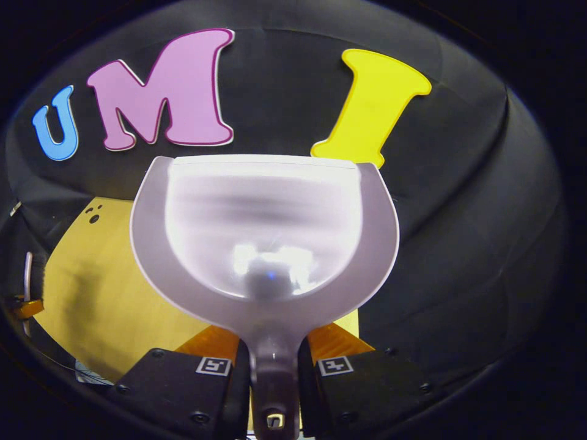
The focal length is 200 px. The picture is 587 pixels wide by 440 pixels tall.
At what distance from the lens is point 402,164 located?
1.127 feet

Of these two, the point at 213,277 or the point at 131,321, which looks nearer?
the point at 213,277

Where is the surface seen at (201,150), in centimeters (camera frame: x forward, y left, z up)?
(35.2, 18.8, 16.7)

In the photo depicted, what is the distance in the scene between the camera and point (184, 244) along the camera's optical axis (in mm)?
140

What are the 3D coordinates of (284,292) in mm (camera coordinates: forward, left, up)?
(139, 6, -62)

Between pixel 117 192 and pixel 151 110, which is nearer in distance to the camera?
pixel 151 110

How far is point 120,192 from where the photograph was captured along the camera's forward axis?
19.07 inches

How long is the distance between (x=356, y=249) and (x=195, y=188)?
150 mm

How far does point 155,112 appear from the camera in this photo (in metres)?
0.254

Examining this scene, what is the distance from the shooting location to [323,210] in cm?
16.5

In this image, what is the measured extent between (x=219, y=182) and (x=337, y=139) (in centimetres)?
25.2

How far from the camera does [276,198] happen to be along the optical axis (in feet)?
0.538

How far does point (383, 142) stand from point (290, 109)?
0.180 meters

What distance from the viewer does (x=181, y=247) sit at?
138 millimetres

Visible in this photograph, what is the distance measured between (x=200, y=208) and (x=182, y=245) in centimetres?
3.9

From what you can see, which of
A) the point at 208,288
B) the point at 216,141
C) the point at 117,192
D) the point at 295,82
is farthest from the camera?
the point at 117,192

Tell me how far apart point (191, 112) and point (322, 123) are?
0.774ft

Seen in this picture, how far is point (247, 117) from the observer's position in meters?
0.288

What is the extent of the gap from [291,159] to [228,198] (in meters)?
0.068

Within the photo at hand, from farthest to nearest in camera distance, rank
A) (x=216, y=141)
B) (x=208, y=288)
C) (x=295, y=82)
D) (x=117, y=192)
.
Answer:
(x=117, y=192)
(x=216, y=141)
(x=295, y=82)
(x=208, y=288)

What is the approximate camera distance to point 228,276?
0.455 ft

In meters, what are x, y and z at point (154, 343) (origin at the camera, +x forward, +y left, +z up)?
(0.289, 0.328, -0.344)
